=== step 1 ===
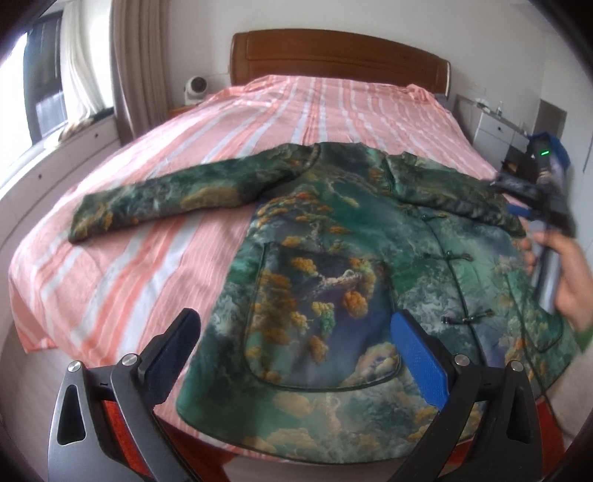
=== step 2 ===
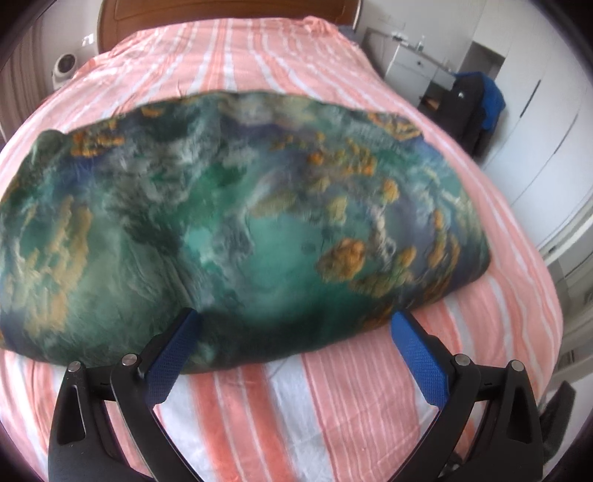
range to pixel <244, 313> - 11.2 cm.
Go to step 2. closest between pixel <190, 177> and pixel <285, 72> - Pixel <190, 177>.
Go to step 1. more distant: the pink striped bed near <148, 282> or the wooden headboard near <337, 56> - The wooden headboard.
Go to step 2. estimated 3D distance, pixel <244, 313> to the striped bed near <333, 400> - 10.4 cm.
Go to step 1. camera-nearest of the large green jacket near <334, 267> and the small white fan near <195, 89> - The large green jacket.
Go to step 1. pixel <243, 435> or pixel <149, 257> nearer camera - Pixel <243, 435>.
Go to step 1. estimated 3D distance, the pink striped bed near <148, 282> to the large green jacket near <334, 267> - 22.0 cm.
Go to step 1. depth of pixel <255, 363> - 16.3 cm.
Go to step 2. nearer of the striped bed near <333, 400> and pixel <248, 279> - Pixel <248, 279>.
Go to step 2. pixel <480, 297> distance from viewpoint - 22.1 cm.
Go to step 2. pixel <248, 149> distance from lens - 15.4 cm.
